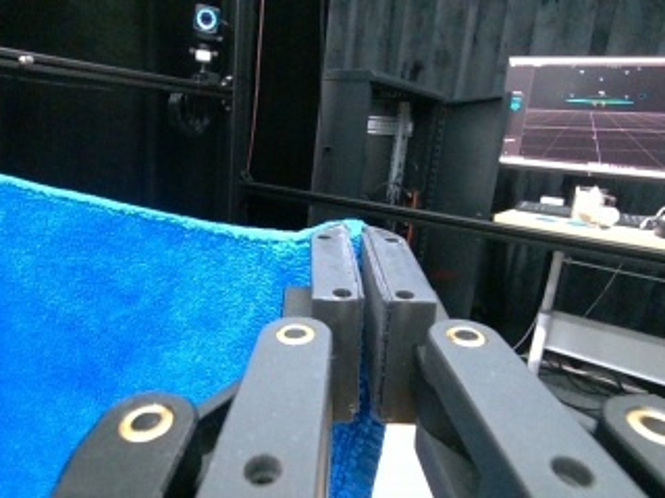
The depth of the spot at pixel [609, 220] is 1.21 m.
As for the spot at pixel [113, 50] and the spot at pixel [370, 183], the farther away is the spot at pixel [370, 183].
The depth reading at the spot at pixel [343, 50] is 2.36 m.
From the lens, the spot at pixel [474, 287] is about 1.60 m away.
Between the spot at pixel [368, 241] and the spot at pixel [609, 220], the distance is 1.32 m.
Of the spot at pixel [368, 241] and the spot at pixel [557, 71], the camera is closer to the spot at pixel [368, 241].
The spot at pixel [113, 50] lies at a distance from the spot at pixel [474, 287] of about 1.36 m.
